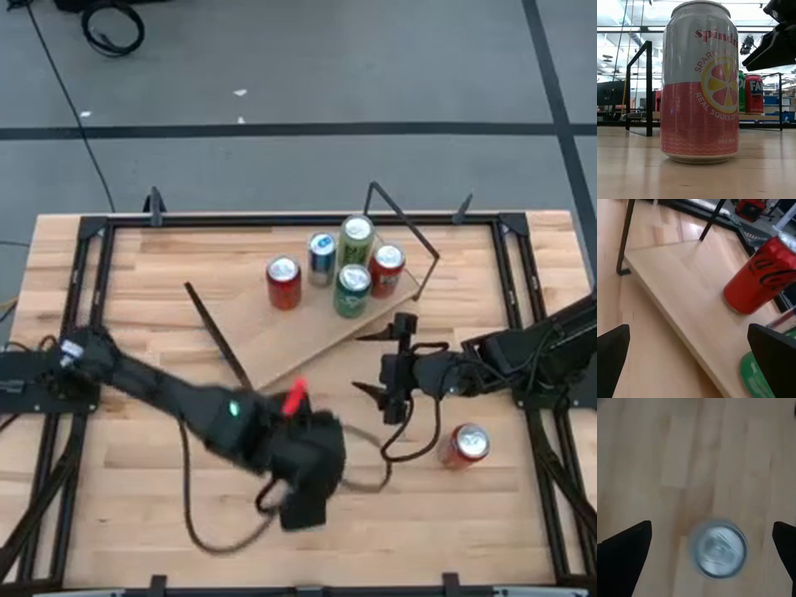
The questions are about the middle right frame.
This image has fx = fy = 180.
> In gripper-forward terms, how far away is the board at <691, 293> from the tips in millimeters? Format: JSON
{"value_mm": 172}
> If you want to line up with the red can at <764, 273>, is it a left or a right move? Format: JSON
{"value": "right"}
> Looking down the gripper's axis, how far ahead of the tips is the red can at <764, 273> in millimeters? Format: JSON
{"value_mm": 147}
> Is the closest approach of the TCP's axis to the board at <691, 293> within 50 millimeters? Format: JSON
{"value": true}
